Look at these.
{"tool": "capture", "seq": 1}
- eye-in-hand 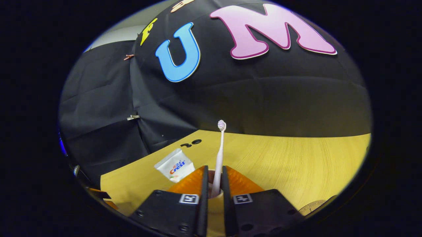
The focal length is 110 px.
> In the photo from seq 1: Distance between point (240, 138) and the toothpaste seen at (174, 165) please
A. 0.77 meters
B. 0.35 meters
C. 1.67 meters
B
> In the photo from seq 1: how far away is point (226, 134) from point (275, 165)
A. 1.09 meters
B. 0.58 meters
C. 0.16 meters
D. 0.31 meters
D
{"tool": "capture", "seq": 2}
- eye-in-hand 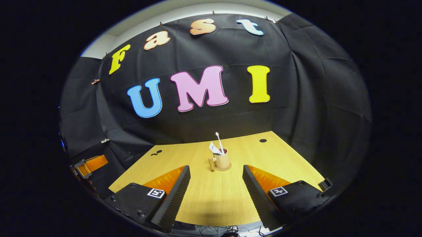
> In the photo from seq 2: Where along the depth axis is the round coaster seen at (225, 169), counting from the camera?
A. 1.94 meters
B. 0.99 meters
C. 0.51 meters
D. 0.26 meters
C
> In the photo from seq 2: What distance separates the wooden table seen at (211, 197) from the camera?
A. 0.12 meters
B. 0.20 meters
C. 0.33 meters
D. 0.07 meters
C
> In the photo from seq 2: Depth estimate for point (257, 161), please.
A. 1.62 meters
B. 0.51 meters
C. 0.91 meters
B
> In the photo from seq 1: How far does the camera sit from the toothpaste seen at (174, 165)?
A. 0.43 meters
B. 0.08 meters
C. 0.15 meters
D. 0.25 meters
C
